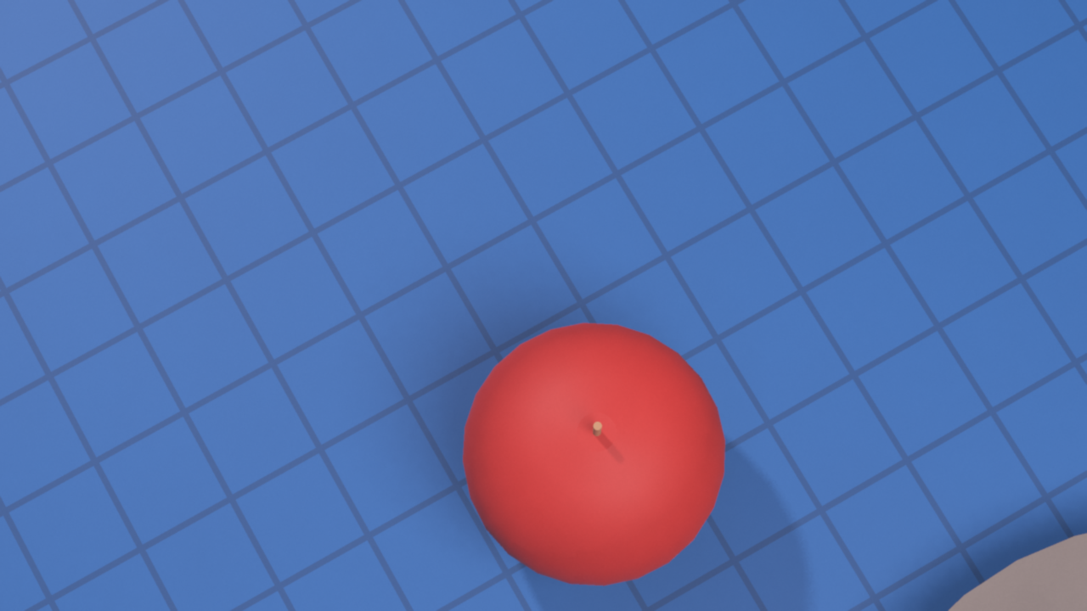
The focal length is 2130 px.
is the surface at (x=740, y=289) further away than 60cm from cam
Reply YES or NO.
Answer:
YES.
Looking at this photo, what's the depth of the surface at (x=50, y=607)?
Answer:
69.3cm.
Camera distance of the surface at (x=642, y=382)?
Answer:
63.8cm.
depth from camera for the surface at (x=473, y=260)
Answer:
72.1cm.
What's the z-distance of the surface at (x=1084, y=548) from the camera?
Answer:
67.4cm.
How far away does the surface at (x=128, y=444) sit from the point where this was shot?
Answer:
70.6cm.
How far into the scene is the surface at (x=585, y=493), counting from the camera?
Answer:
62.9cm.
